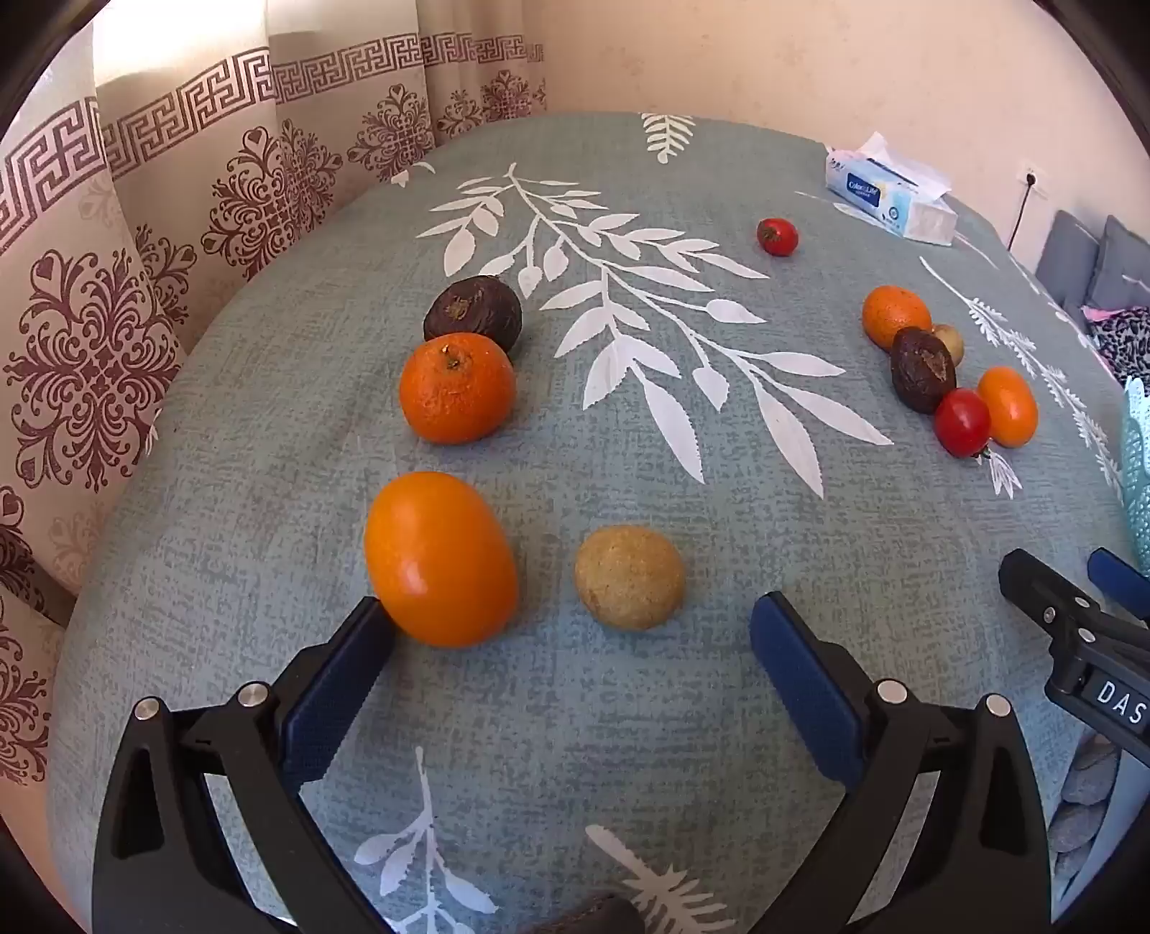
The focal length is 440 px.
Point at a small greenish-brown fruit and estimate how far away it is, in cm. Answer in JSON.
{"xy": [629, 572], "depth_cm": 9.7}
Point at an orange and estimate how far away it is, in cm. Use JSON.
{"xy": [440, 565], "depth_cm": 8.8}
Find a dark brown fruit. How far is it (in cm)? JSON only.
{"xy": [485, 306], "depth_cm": 15.9}
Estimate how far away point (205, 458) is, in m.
0.128
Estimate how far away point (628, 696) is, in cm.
9.7
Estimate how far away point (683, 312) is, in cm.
19.2
